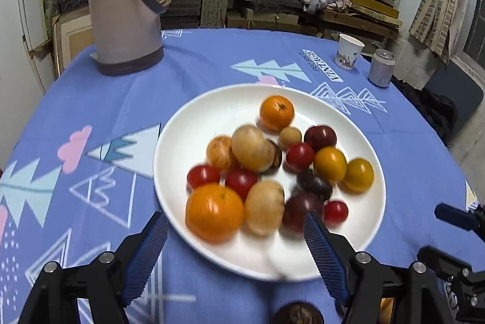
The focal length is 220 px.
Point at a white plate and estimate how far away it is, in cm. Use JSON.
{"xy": [179, 143], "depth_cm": 23.6}
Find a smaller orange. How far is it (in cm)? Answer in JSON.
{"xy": [276, 112], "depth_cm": 25.8}
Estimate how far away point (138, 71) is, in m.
0.387
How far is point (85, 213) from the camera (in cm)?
18.6
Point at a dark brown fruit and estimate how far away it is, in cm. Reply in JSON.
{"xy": [297, 323], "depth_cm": 12.4}
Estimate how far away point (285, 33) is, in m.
0.623
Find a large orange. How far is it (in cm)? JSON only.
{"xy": [214, 211], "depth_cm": 15.6}
